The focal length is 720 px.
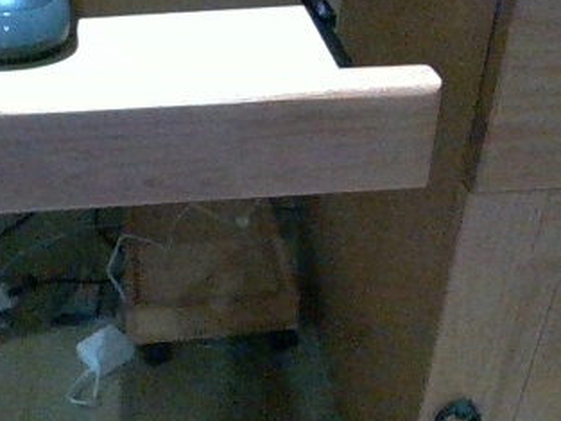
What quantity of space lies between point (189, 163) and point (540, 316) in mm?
395

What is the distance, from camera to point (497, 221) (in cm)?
50.9

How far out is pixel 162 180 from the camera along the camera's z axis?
27.7cm

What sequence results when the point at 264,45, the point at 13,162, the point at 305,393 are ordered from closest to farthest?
the point at 13,162 < the point at 264,45 < the point at 305,393

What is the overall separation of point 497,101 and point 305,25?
0.469ft

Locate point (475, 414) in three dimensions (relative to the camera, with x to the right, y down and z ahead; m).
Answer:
(0.166, 0.174, 0.645)

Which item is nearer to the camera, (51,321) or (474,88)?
(474,88)

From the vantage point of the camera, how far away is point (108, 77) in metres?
0.31

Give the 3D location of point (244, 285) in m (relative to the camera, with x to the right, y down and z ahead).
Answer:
(-0.059, 0.119, 1.162)

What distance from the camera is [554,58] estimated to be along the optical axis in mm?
427

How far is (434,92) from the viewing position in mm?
280

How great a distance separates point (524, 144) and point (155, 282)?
79.8 centimetres

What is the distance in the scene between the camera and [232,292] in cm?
114.5

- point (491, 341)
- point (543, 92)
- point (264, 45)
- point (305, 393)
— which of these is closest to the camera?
point (264, 45)

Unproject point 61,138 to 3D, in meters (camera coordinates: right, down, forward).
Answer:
(-0.081, -0.027, 0.259)

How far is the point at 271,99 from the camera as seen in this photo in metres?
0.27

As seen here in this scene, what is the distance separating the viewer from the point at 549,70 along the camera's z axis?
43.2 cm

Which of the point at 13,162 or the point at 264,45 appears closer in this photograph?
the point at 13,162

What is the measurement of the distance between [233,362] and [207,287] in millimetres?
128

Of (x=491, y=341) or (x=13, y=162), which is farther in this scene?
(x=491, y=341)

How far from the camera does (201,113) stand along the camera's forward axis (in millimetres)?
264

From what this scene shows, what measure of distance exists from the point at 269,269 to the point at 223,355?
162 millimetres

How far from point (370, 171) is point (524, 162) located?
0.22m
